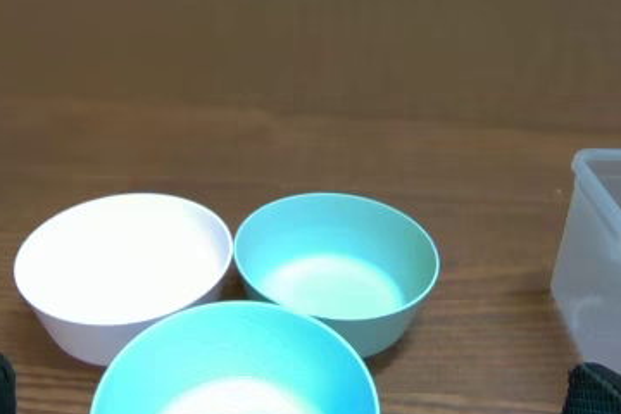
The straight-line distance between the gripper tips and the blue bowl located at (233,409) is 20.1 centimeters.
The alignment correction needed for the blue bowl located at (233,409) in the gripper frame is 3.0 centimeters left and 15.1 centimeters down.
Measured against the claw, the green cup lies right.
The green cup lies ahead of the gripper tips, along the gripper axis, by 25.4 centimeters.
